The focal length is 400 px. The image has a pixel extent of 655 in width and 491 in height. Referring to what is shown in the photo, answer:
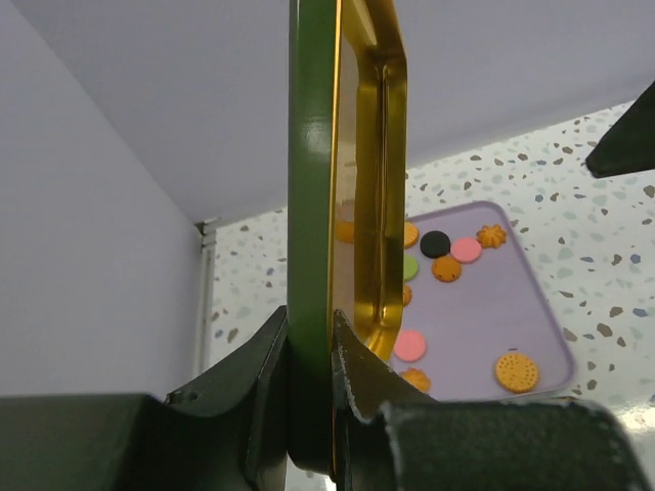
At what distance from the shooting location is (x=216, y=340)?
0.631 meters

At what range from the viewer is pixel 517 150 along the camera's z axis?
0.698 meters

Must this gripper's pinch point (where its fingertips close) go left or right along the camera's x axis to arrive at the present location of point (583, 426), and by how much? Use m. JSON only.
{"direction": "right", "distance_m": 0.028}

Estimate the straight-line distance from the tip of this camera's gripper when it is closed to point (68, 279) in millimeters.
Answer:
429

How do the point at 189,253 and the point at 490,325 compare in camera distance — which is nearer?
the point at 490,325

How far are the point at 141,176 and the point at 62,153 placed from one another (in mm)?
170

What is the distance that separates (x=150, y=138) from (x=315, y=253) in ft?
2.130

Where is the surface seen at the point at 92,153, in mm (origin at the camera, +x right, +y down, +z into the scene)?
(-343, -134, 560)

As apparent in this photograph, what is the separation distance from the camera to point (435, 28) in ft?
1.906

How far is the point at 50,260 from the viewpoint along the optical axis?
0.440 m

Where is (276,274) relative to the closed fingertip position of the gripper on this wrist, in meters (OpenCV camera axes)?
(-0.089, 0.019, 0.528)

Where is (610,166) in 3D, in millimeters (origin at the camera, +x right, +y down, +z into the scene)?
(128, -38, 182)

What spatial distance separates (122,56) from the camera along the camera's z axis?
548 mm

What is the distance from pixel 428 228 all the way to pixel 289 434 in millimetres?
569

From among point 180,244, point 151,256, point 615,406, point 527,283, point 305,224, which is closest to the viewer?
point 305,224

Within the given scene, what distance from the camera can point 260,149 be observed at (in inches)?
27.47

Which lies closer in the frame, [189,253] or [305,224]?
[305,224]

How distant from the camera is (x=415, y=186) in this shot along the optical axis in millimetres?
712

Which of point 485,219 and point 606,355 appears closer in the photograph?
point 606,355

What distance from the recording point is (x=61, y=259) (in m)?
0.455

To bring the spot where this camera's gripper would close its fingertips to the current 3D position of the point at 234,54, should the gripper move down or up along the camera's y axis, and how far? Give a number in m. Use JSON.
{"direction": "up", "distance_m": 0.303}

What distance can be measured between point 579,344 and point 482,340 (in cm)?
11.3

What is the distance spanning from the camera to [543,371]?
1.553 ft

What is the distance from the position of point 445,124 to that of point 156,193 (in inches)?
20.87

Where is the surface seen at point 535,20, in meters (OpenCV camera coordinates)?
(0.304, -0.343, 0.594)

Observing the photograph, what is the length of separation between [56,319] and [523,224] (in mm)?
626

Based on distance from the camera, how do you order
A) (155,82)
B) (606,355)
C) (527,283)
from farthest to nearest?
(155,82) > (527,283) > (606,355)
